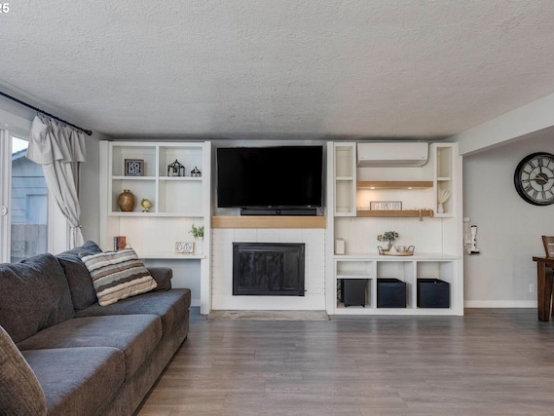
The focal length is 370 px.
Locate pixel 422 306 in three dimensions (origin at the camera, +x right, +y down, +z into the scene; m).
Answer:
(1.83, 1.24, 4.67)

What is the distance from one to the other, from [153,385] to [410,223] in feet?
12.6

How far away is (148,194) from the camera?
199 inches

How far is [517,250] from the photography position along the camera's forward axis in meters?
5.03

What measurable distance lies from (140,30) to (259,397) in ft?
7.86

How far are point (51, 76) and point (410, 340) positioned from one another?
12.8 ft

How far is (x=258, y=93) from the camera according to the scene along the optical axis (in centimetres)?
312

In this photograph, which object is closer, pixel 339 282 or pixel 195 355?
pixel 195 355

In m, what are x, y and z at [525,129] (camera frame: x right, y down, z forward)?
(2.32, -0.74, 3.46)

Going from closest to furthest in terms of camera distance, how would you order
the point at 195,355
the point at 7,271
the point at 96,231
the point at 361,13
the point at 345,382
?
the point at 361,13
the point at 7,271
the point at 345,382
the point at 195,355
the point at 96,231

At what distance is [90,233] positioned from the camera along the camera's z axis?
4529 mm

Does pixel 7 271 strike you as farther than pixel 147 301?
No

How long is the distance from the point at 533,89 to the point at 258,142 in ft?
10.3

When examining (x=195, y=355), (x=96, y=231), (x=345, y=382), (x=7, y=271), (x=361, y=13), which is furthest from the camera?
(x=96, y=231)

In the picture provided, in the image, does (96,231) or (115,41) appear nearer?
(115,41)

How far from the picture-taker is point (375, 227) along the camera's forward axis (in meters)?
5.11

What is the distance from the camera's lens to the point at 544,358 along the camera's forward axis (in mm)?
3210

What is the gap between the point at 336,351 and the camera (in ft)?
11.0

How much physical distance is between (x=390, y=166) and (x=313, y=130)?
52.1 inches

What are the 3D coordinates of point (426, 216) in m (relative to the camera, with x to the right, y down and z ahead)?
(1.95, 0.11, 4.83)

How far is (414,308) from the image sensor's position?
465cm

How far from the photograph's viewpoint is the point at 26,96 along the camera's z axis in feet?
10.9

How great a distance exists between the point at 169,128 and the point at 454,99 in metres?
3.07
